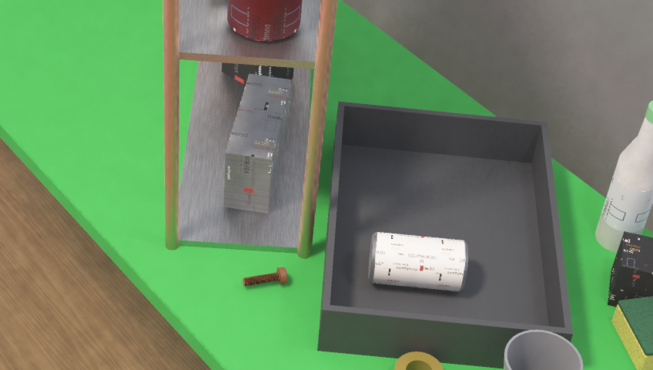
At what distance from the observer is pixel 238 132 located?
1.63 m

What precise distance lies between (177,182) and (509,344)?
0.46 metres

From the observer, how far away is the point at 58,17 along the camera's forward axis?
1981 mm

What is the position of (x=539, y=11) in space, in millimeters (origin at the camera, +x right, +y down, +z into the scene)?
(355, -288, 2051)

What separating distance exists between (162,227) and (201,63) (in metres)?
0.35

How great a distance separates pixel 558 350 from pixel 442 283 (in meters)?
0.19

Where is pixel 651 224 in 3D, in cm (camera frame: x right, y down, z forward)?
(53.7, 6.6, 203.8)

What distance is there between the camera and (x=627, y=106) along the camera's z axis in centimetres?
197.7

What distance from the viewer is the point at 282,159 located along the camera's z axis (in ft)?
5.75

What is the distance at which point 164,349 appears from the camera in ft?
8.61

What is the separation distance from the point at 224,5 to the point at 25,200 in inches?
61.89

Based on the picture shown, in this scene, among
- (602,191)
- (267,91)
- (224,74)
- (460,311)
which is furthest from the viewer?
(602,191)

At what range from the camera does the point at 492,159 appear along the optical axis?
1801mm

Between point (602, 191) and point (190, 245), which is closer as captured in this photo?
point (190, 245)

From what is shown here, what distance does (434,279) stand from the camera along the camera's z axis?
1561 mm

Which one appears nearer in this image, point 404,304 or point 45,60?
point 404,304

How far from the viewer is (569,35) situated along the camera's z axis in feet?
6.62

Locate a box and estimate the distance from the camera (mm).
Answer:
(257,143), 1621 mm
